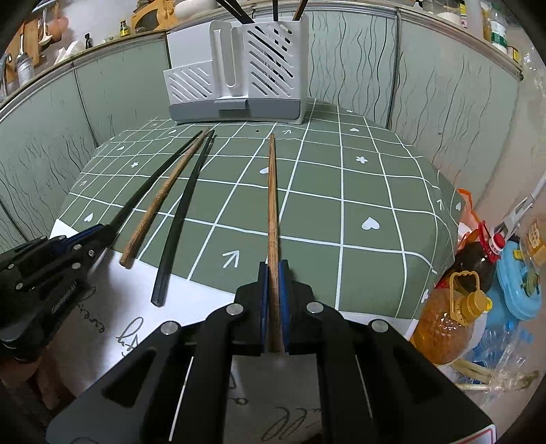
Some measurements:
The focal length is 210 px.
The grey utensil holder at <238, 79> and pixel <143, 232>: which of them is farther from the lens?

The grey utensil holder at <238, 79>.

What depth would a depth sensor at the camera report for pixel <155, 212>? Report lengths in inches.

About 6.8 in from the camera.

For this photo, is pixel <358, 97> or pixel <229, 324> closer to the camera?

It's pixel <229, 324>.

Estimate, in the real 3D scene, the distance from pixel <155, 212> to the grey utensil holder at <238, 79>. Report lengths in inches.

Roughly 9.1 in in a straight line.

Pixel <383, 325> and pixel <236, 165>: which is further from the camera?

It would be pixel <236, 165>.

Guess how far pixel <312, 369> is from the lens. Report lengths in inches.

Roughly 3.4 in.

